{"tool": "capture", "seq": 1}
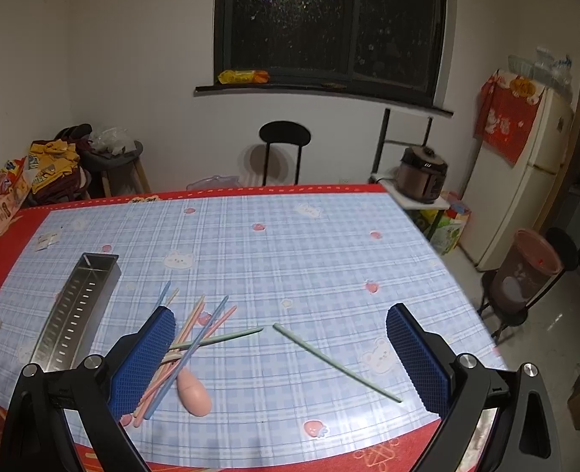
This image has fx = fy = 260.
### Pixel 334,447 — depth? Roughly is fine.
~25cm

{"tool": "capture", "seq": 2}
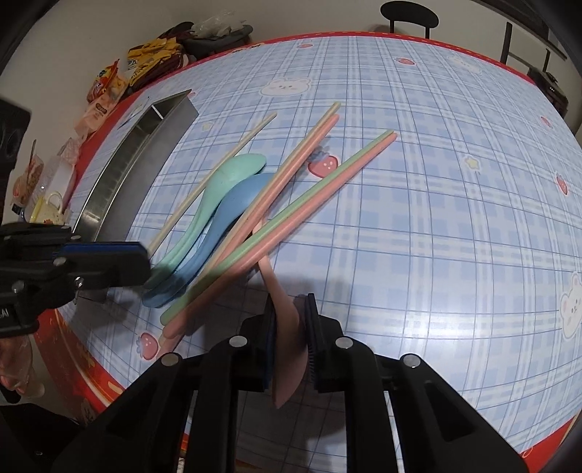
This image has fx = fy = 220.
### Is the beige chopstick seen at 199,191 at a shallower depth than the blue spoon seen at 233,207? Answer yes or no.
No

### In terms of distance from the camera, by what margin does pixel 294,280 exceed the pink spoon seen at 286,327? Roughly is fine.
~4cm

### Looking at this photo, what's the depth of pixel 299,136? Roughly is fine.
~19cm

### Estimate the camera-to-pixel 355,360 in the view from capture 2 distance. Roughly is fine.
~7cm

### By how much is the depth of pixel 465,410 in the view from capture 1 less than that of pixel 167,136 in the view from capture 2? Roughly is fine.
17cm

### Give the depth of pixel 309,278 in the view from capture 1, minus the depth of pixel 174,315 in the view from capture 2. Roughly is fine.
34cm

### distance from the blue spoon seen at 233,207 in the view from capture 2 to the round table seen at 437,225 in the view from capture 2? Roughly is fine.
~14cm

